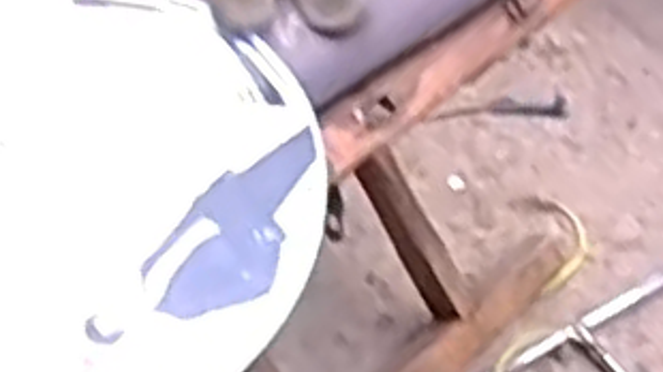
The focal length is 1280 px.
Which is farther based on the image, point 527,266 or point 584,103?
point 584,103

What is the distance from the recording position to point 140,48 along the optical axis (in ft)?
1.732

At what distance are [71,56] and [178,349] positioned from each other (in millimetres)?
152

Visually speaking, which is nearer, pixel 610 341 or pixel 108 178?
pixel 108 178

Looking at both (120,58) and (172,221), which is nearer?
(172,221)

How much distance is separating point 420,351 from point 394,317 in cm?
4.4

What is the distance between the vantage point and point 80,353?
439 millimetres

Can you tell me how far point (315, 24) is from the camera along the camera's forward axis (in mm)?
526

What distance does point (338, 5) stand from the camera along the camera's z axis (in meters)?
0.531

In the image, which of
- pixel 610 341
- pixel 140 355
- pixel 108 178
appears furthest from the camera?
pixel 610 341

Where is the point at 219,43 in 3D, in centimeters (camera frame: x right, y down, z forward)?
(-4.6, -5.8, 52.4)

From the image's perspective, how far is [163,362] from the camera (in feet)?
1.426

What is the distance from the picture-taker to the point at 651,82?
3.103 feet

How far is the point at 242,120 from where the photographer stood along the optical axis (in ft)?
1.632

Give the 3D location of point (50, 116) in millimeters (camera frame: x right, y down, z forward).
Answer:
(-111, -28, 507)

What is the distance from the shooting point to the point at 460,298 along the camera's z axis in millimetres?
779

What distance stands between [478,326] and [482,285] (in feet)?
0.088

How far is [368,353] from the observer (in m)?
0.801

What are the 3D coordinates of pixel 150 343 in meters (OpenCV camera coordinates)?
(-0.061, 0.053, 0.439)

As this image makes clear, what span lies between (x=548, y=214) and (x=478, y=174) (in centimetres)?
5.7

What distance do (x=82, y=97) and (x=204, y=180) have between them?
0.069m

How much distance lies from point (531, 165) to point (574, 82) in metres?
0.086

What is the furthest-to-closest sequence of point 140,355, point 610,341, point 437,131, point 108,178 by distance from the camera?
point 437,131, point 610,341, point 108,178, point 140,355
